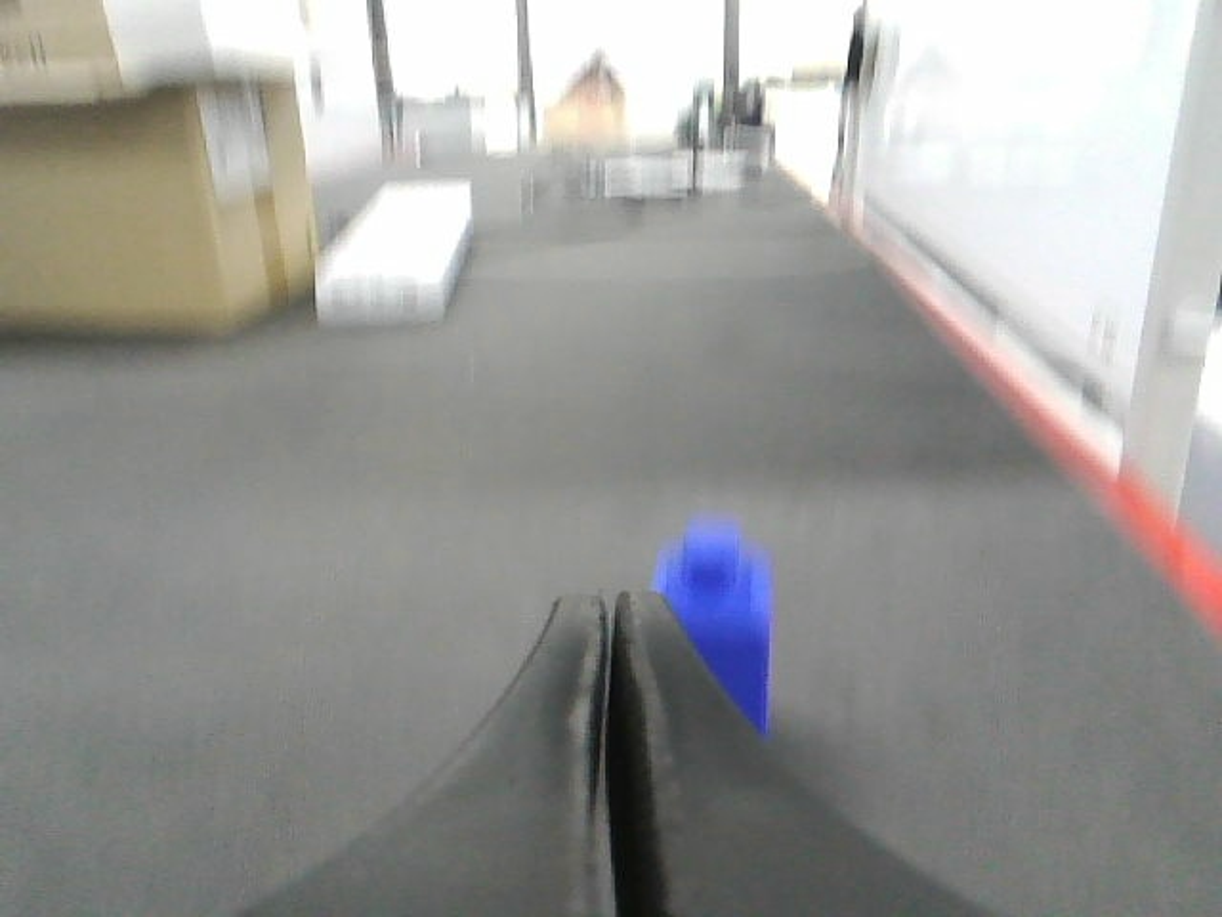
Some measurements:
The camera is 10.4 in above the table.
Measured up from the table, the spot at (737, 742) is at 8.0 in.
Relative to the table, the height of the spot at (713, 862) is 8.2 in.
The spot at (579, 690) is 8.0 in above the table.
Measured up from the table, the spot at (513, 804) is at 8.2 in.
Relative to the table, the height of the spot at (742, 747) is 8.0 in.
